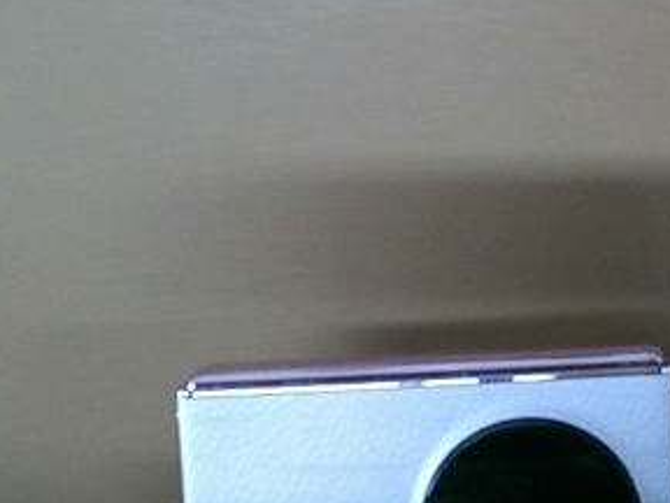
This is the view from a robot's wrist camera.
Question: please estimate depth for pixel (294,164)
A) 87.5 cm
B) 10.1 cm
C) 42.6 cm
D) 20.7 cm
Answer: D

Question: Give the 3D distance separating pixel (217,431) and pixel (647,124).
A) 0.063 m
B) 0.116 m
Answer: B

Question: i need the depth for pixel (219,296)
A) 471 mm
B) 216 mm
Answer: B

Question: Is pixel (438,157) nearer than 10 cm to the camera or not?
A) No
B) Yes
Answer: A

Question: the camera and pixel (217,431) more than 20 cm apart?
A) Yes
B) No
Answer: B

